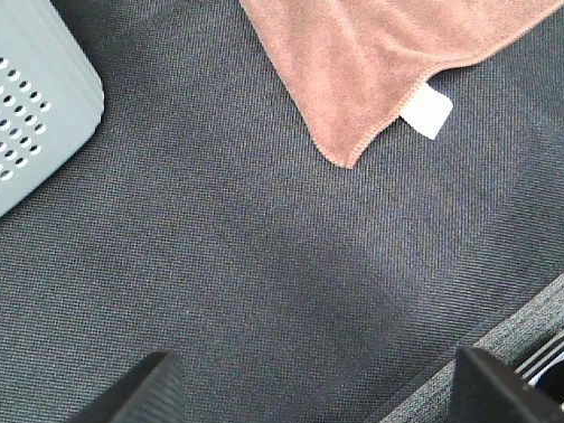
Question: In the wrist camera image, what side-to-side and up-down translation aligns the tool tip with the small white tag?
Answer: Right: 2.9 inches, up: 1.1 inches.

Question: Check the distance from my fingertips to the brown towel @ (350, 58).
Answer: 10.9 inches.

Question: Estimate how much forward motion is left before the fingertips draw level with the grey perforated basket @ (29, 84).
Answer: 7.3 inches.

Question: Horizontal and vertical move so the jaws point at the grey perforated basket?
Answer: Left: 5.4 inches, up: 1.9 inches.

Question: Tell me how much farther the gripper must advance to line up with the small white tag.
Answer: 9.8 inches.

